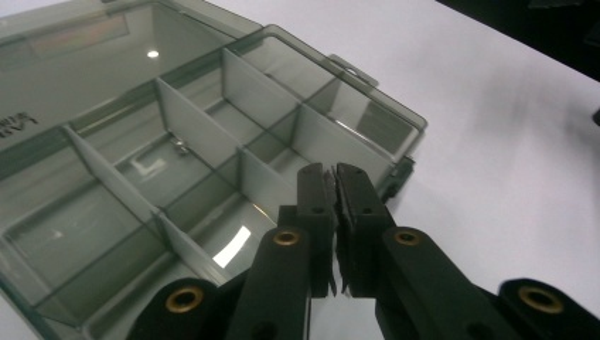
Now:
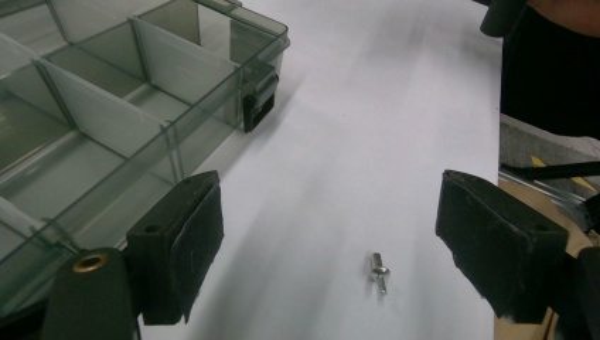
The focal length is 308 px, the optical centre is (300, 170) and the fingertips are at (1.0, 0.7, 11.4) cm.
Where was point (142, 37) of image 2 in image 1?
[301, 117]
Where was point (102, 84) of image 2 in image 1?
[267, 157]
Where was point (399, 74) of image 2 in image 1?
[503, 153]
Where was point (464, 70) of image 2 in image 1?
[568, 155]
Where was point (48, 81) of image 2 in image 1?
[242, 163]
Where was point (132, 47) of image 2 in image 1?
[292, 124]
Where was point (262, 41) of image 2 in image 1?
[397, 126]
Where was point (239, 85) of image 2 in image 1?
[387, 179]
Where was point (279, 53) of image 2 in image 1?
[417, 145]
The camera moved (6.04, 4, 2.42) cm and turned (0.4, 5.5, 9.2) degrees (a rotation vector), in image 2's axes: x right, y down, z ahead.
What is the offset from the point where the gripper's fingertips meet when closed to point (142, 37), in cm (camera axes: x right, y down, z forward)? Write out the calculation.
In image 1: (301, 117)
Lens distortion: small
Without the rotation = (301, 117) rotated by (-0.4, -5.5, -9.2) degrees = (263, 122)
Disparity in x = 263 − 142 = 121 px
Pixels from centre = 263 − 300 = -37 px
Depth = (focal length × move right − pixels from centre × move ahead) / disparity = (308 × 6.04 − (-37) × 2.42) / 121 = (1860.32 − (-89.54)) / 121 = 1949.86 / 121 = 16.1 cm
Right of the camera = (x − centre x) × depth / focal length = (142 − 300) × 16.1 / 308 = -8.3 cm
Down from the camera = (y − centre y) × depth / focal length = (37 − 170) × 16.1 / 308 = -7.0 cm
Offset = (right, down, depth) − fingertips = (-8.3, -7.0, 16.1) − (1.0, 0.7, 11.4) = (-9.3, -7.7, 4.7) cm
If I closed now, would that point be between the fingertips? no
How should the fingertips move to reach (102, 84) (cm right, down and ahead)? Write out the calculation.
In image 1: (267, 157)
Lens distortion: small
Without the rotation = (267, 157) rotated by (-0.4, -5.5, -9.2) degrees = (235, 167)
Disparity in x = 235 − 102 = 133 px
Pixels from centre = 235 − 300 = -65 px
Depth = (focal length × move right − pixels from centre × move ahead) / disparity = (308 × 6.04 − (-65) × 2.42) / 133 = (1860.32 − (-157.3)) / 133 = 2017.62 / 133 = 15.2 cm
Right of the camera = (x − centre x) × depth / focal length = (102 − 300) × 15.2 / 308 = -9.8 cm
Down from the camera = (y − centre y) × depth / focal length = (84 − 170) × 15.2 / 308 = -4.2 cm
Offset = (right, down, depth) − fingertips = (-9.8, -4.2, 15.2) − (1.0, 0.7, 11.4) = (-10.8, -4.9, 3.8) cm
If I closed now, would that point be between the fingertips? no
